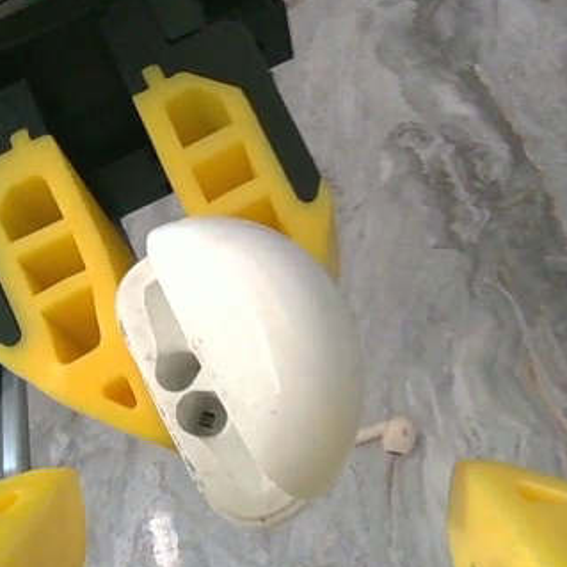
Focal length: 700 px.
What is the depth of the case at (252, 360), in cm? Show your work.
Real size ≈ 4.3 cm
Opposite edges: (183, 221), (320, 494)
Size in the image = √((320 − 183)² + (494 − 221)²) = 305 px
Distance = focal length × real size ÷ size in the image = 700 × 4.3 ÷ 305 = 9.9 cm
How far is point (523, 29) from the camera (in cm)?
46.0
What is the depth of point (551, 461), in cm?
29.7
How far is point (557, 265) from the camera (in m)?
0.351
